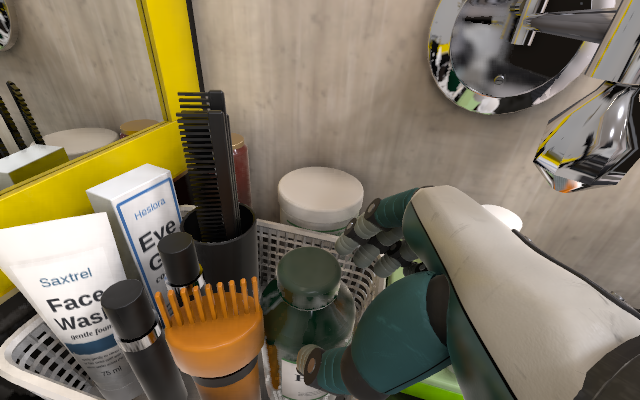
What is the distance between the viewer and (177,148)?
32.9 cm

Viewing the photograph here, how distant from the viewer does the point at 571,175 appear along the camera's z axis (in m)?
0.09

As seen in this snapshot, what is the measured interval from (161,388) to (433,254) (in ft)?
0.73

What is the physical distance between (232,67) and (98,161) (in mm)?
172

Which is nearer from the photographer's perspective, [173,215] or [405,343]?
[405,343]

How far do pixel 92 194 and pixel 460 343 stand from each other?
0.766 ft

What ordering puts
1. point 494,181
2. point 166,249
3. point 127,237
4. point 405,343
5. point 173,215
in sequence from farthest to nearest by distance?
point 494,181, point 173,215, point 127,237, point 166,249, point 405,343

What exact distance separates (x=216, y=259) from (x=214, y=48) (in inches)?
9.28

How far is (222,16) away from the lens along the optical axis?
0.31 meters

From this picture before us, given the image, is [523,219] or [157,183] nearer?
[157,183]

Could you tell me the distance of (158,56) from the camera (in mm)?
280

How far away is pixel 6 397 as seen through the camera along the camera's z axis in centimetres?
20.6

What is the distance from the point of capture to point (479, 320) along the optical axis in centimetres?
7.2

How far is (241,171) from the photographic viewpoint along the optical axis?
0.33 metres

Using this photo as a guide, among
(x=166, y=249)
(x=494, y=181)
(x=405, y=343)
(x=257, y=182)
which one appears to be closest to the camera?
(x=405, y=343)

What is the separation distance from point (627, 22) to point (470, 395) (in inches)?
3.88

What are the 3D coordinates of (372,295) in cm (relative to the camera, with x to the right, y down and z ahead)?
(4.8, 8.8, 27.3)

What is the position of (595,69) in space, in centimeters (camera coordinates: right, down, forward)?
(7.4, -3.5, 8.0)

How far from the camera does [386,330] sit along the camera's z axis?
95 millimetres

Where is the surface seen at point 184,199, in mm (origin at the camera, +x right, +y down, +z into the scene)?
(-163, -1, 355)

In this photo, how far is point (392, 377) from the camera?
0.10 metres

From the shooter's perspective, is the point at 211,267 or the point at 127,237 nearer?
the point at 127,237

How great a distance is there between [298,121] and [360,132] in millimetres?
74
